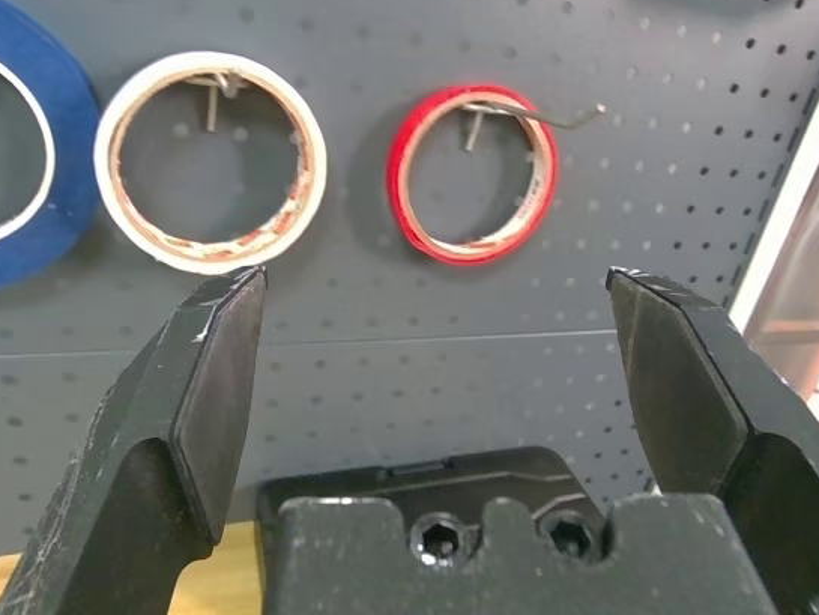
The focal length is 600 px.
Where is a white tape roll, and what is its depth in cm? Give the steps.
Location: (215, 257)
Edge pixels: (128, 80), (291, 243)
Span in the image = sqrt((291 - 128)**2 + (243 - 80)**2) = 231 px
True span ~ 8.9 cm
Depth = focal length * true span / span in the image = 600 * 8.9 / 231 = 23.1 cm
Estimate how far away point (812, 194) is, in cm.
38.9
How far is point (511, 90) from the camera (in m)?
0.289
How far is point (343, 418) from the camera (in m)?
0.337
